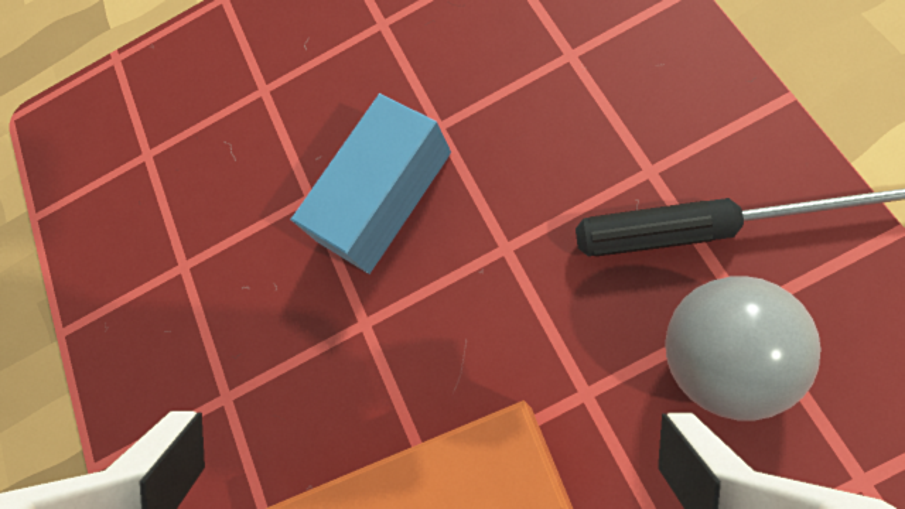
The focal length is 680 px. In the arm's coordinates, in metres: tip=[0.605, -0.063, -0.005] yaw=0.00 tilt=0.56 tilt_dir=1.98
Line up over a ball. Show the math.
Ball: pixel (743, 348)
Where the gripper would land: (479, 452)
Gap right in the image: about 0.071 m
Gap up in the image: about 0.024 m
Image right, in the arm's axes = (cos(yaw), sin(yaw)) = (cos(0.00), sin(0.00)) = (1.000, 0.000)
Image up, in the arm's axes = (-sin(yaw), cos(yaw)) = (0.000, 1.000)
Move = gap right * image right + gap up * image up = 0.071 * (1.000, 0.000) + 0.024 * (0.000, 1.000) = (0.071, 0.024) m
Target = tip + move = (0.605, -0.063) + (0.071, 0.024) = (0.676, -0.039) m
Length of the move = sqrt(0.071^2 + 0.024^2) = 0.075 m
Lined up to begin with (within 0.02 m)? 0.075 >= 0.02, so no
